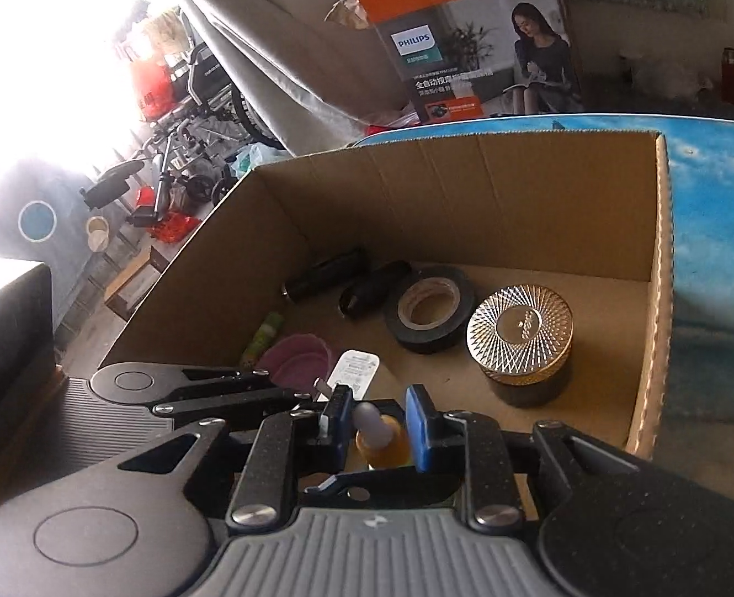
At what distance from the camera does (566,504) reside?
0.181 feet

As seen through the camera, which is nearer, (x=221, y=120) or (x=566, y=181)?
(x=566, y=181)

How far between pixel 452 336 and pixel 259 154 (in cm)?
154.9

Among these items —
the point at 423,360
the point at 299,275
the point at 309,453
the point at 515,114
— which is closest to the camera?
the point at 309,453

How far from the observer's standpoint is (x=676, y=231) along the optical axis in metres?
0.249

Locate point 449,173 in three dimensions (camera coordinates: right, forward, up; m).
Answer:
(0.053, 0.256, 0.081)

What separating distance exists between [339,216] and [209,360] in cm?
16.9

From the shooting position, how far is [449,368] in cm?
27.8

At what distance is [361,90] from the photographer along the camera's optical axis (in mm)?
1307

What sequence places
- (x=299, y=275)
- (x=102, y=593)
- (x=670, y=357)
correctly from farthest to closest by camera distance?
(x=299, y=275), (x=670, y=357), (x=102, y=593)

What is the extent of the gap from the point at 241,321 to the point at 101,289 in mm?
2190

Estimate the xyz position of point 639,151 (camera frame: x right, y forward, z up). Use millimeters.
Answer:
(141, 171, 77)

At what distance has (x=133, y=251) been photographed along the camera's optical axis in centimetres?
214.5

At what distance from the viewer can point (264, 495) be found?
0.063m

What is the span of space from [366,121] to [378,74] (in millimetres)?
210

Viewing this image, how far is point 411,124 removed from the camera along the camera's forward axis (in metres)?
1.256

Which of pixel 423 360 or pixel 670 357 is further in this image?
pixel 423 360

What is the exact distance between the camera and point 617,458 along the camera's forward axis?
67 millimetres

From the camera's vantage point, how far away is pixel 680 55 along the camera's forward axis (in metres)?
0.955

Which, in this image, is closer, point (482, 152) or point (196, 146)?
point (482, 152)

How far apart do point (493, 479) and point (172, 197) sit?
80.94 inches

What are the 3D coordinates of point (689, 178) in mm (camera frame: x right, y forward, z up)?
(281, 269, 105)

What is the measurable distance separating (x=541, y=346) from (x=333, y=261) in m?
0.217
